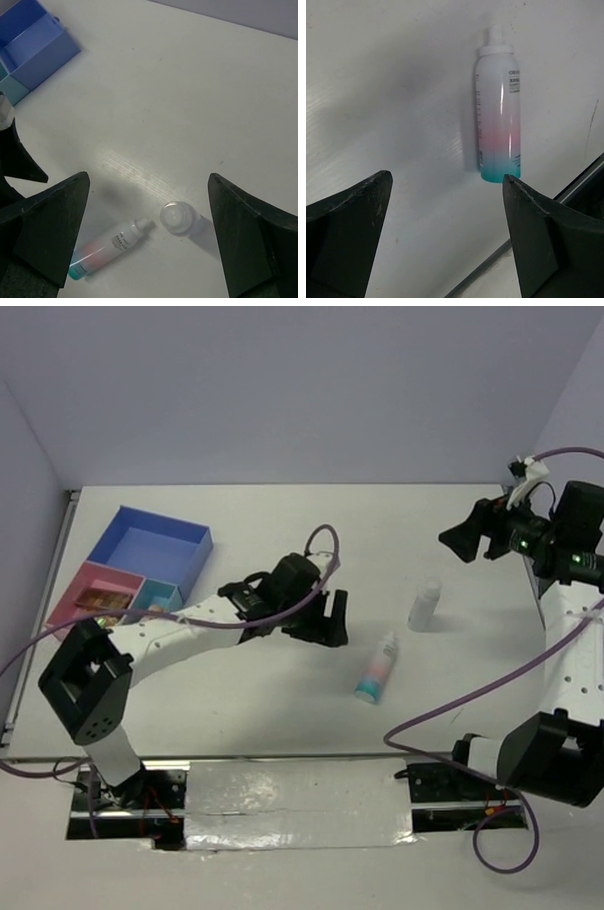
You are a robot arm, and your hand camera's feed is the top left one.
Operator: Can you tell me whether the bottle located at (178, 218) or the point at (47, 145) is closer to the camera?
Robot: bottle located at (178, 218)
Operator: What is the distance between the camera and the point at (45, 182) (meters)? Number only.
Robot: 0.415
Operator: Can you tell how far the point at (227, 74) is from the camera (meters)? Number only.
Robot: 0.490
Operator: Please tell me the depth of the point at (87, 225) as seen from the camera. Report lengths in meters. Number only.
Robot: 0.466
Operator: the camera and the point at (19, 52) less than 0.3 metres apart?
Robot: no
